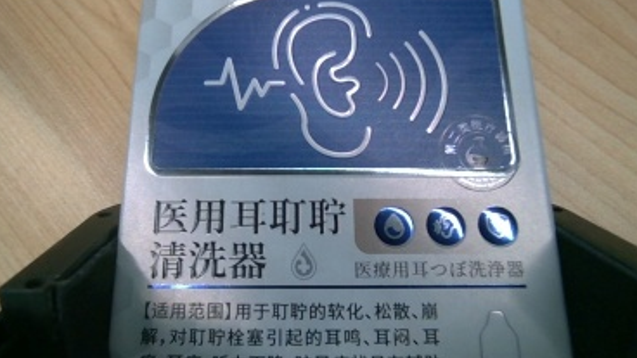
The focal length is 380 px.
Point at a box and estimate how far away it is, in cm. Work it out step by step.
Pixel: (324, 185)
Edges: (125, 185), (546, 185)
Apparent size = 546 − 125 = 421 px
Real size ≈ 8.1 cm
Distance = focal length × real size / apparent size = 380 × 8.1 / 421 = 7.3 cm
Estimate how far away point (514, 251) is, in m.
0.07
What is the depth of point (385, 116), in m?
0.07
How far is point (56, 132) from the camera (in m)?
0.12
